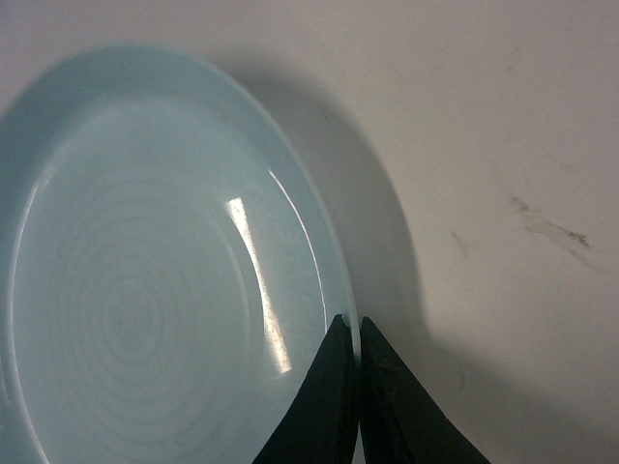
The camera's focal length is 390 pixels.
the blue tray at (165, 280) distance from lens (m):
0.126
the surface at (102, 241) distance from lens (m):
0.139
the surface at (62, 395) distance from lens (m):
0.148
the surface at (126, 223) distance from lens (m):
0.134
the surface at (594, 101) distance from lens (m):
0.083
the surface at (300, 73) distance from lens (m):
0.116
